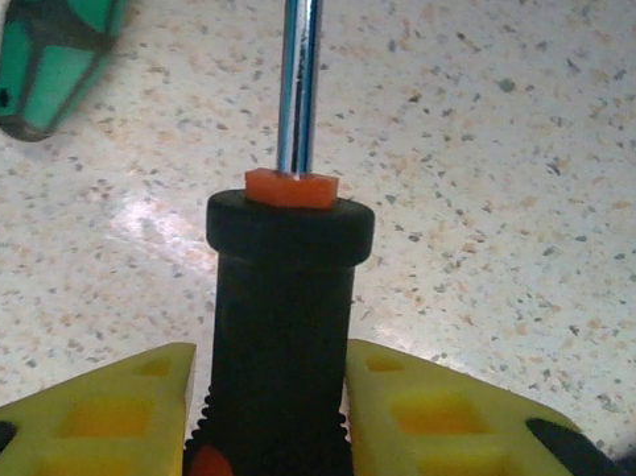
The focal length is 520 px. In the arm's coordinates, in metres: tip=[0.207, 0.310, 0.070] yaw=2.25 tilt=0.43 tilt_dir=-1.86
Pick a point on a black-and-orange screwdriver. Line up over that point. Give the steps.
Black-and-orange screwdriver: pixel (284, 288)
Spot straight below the gripper: (266, 365)
Error right in the image ≈ 0.008 m
Error up in the image ≈ 0.022 m
Image right, in the arm's axes = (cos(yaw), sin(yaw)) = (cos(2.25), sin(2.25)) = (-0.628, 0.778)
Image up, in the arm's axes = (-sin(yaw), cos(yaw)) = (-0.778, -0.628)
Move = error right × image right + error up × image up = 0.008 × (-0.628, 0.778) + 0.022 × (-0.778, -0.628) = (-0.022, -0.008) m
Target = tip + move = (0.207, 0.310) + (-0.022, -0.008) = (0.185, 0.302) m
Length of the move = √((-0.022)² + (-0.008)²) = 0.023 m
Lined up before moving (within 0.02 m)? 0.023 ≥ 0.02, so no
